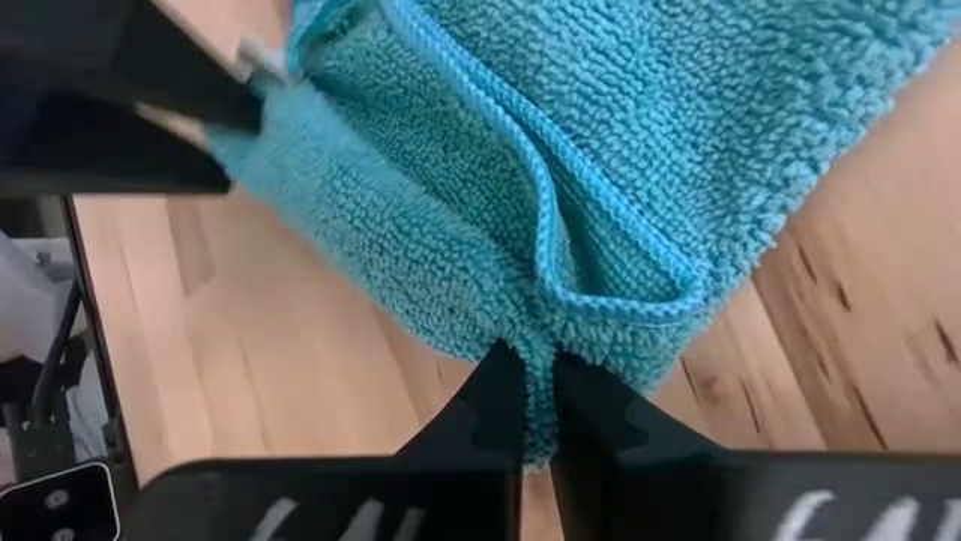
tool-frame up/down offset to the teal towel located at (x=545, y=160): Up: 0.04 m.
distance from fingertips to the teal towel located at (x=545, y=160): 0.04 m.
